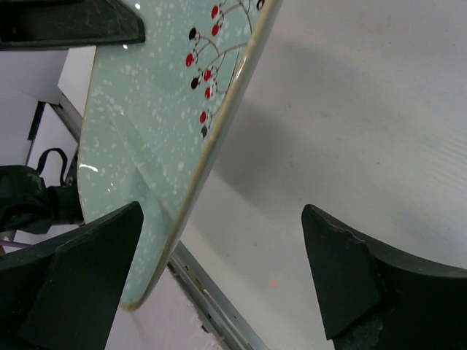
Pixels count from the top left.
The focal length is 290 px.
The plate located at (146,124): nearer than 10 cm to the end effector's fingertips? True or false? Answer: True
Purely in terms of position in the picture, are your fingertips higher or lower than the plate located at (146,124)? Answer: Lower
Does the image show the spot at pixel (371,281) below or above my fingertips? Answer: Below
